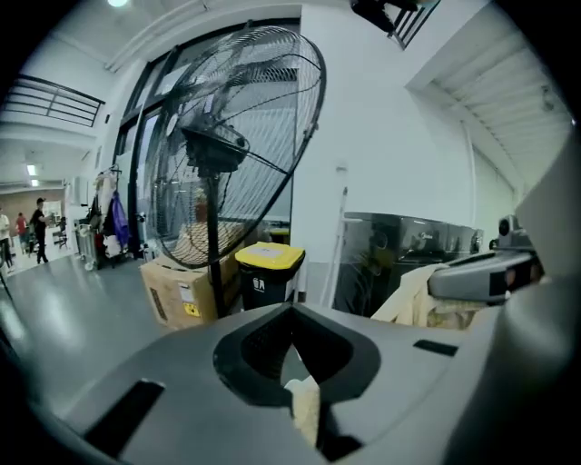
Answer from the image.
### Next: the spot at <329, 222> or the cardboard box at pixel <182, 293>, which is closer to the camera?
cardboard box at pixel <182, 293>

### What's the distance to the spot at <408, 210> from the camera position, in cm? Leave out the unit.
99.9

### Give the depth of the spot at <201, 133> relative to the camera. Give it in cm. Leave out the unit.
28.8

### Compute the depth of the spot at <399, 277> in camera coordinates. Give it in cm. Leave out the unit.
33.3

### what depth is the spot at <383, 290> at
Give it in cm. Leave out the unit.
36.4

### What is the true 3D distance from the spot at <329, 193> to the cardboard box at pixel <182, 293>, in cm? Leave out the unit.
116.4

